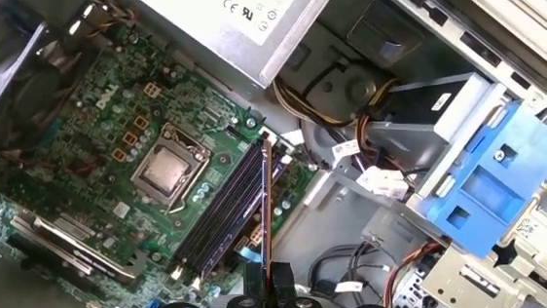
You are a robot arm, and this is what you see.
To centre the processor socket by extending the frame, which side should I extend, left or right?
Left.
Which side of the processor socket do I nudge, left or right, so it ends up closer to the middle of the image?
Left.
